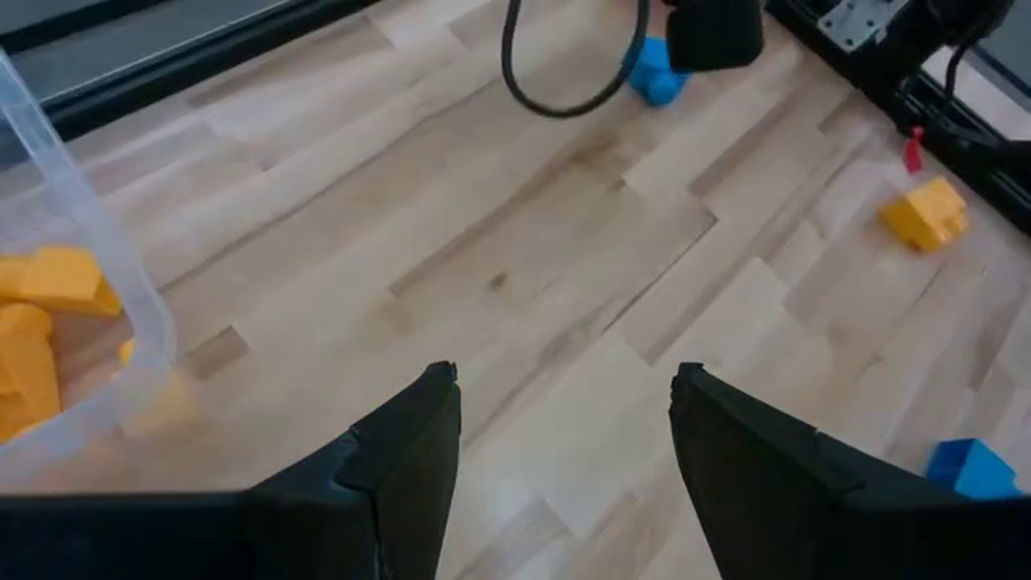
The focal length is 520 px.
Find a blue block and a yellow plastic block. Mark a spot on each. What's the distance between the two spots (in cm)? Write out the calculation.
Blue block: pixel (661, 82), depth: about 48.2 cm
Yellow plastic block: pixel (925, 218), depth: about 48.2 cm
Offset across the image: about 27.8 cm
Depth offset = 48.2 - 48.2 = 0.0 cm
Distance = sqrt(offset across the image^2 + depth offset^2) = sqrt(27.8^2 + 0.0^2) = 27.8 cm
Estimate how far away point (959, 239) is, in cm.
52.4
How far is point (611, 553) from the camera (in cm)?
34.4
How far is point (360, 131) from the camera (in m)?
0.423
